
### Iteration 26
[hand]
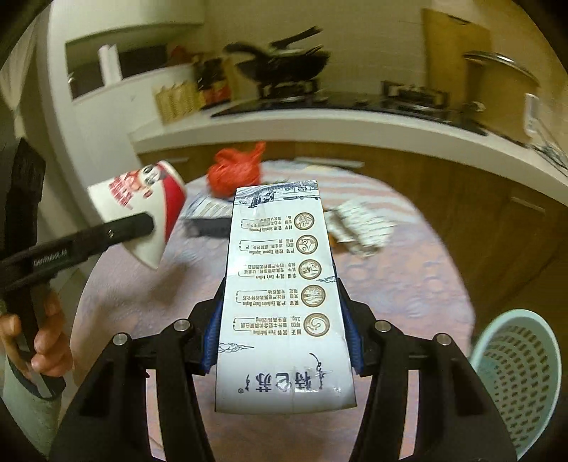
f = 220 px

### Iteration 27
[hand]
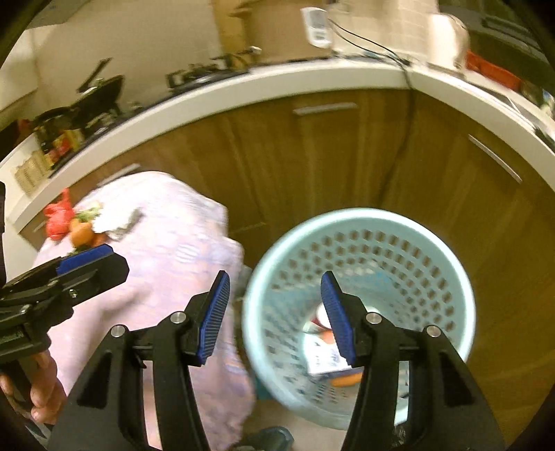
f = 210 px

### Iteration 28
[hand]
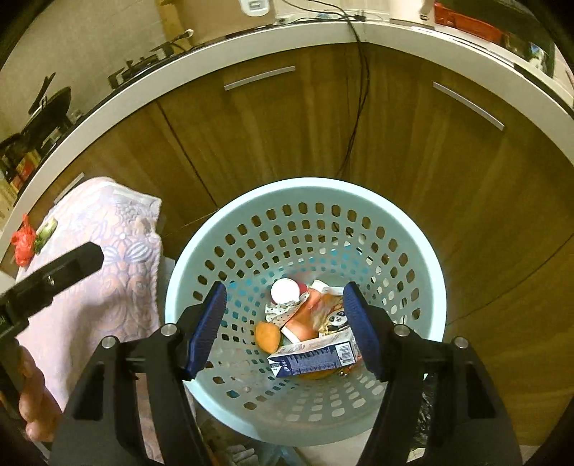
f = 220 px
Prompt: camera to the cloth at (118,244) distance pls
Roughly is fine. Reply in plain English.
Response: From where the picture was taken, the cloth at (118,244) is about 0.19 metres away.

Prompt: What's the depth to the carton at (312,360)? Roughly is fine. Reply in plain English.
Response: The depth of the carton at (312,360) is 0.27 metres.

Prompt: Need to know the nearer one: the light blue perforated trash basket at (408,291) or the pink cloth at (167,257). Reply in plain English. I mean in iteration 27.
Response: Of the light blue perforated trash basket at (408,291) and the pink cloth at (167,257), the one in front from the camera's view is the pink cloth.

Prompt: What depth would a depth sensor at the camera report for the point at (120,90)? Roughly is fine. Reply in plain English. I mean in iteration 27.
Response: The camera is separated from the point at (120,90) by 0.48 metres.

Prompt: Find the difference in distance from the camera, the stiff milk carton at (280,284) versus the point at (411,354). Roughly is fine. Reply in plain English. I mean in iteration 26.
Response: The distance from the camera to the stiff milk carton at (280,284) exceeds that to the point at (411,354) by 0.04 metres.

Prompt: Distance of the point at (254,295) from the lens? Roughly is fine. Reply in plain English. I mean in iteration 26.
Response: The point at (254,295) sits 0.09 metres from the camera.

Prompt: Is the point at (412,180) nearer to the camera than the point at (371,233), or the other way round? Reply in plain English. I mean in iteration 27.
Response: The nearer to the camera, of the point at (371,233) and the point at (412,180), is the point at (371,233).

